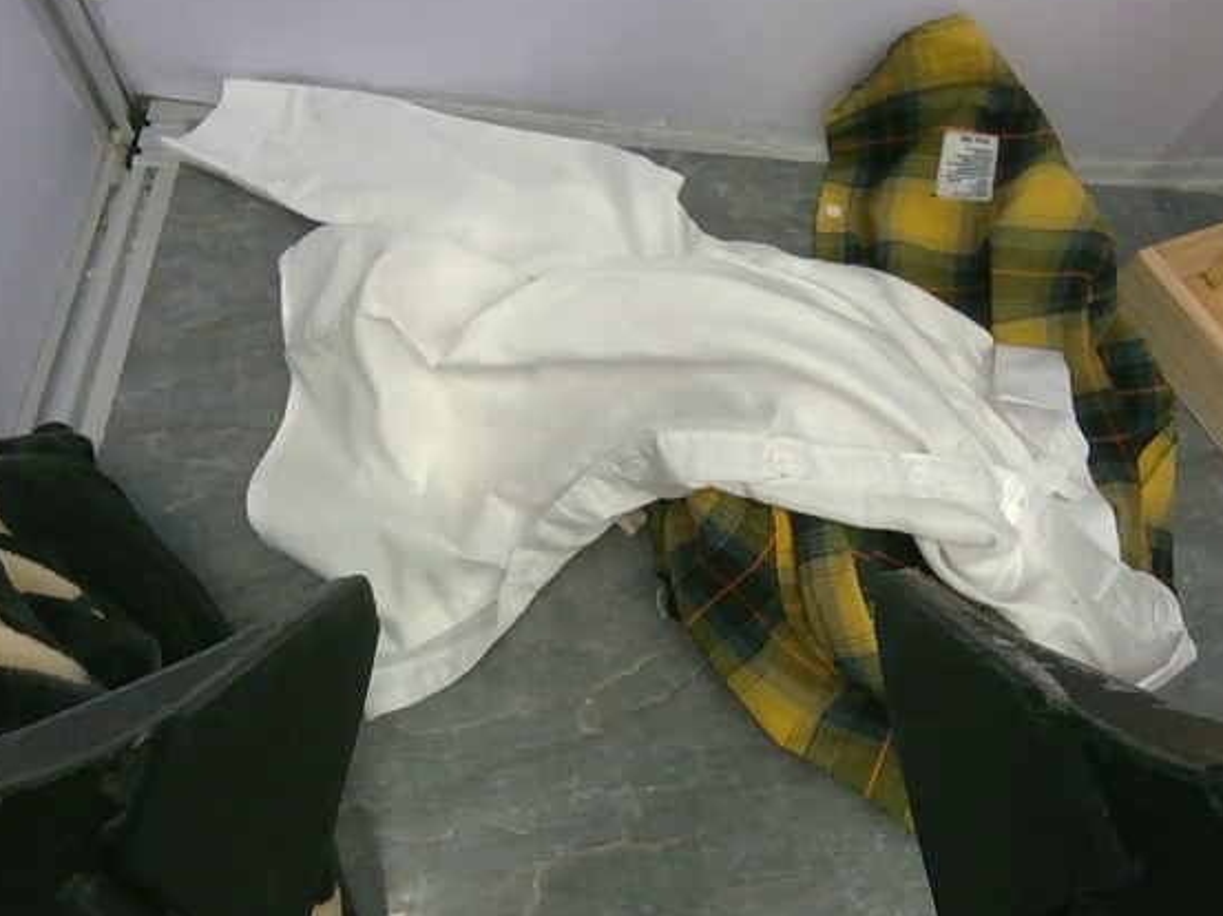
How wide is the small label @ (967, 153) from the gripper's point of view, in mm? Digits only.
42
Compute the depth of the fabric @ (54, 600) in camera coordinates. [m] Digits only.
0.314
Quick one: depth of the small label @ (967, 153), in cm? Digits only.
64.5
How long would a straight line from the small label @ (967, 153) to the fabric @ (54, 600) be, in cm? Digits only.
63.9
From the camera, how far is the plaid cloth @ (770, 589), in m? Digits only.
0.466
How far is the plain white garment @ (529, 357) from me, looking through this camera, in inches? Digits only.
19.5
